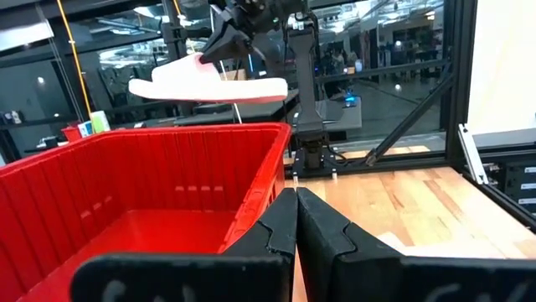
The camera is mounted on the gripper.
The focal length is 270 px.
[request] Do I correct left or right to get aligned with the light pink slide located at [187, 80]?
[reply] left
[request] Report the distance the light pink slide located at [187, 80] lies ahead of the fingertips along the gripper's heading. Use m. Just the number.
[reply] 0.343
